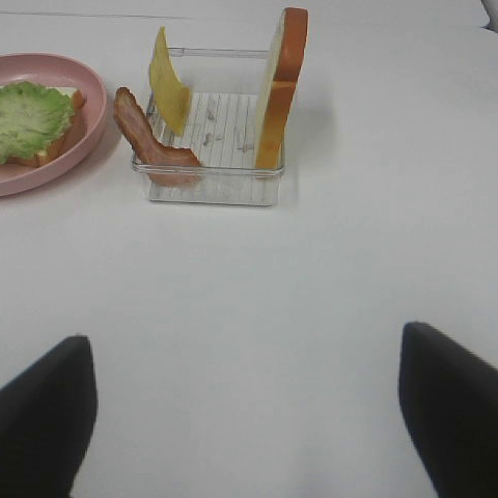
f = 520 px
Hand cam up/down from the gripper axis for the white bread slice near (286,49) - up
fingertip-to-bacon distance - 364 mm
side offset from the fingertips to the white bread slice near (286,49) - 44 mm right
